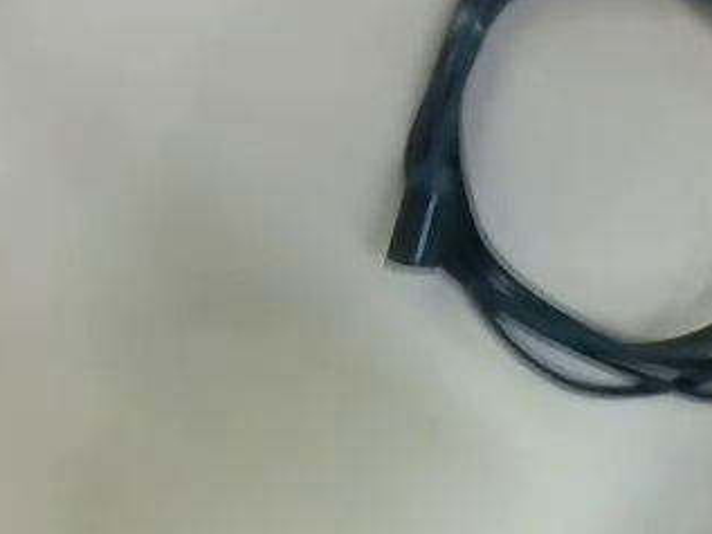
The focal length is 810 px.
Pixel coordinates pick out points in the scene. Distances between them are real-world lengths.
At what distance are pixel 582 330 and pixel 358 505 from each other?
9.8 cm

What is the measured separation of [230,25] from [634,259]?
16.4 centimetres

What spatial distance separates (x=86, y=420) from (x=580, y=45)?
219mm

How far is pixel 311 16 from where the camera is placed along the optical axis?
0.28 m

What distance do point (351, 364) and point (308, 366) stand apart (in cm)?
1.4

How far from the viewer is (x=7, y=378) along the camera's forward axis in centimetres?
27.0

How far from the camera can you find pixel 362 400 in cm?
27.1

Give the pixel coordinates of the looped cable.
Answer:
(656, 149)

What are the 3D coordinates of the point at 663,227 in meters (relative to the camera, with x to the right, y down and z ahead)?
(0.109, -0.016, 0.276)

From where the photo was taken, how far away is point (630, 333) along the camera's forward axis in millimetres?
274

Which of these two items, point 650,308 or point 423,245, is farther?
point 650,308

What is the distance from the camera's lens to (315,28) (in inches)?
10.99

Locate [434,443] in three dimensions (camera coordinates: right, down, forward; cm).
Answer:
(2.7, 6.0, 27.1)

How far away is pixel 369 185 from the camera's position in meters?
0.28

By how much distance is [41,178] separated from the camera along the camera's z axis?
0.27m

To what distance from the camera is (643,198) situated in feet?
0.91
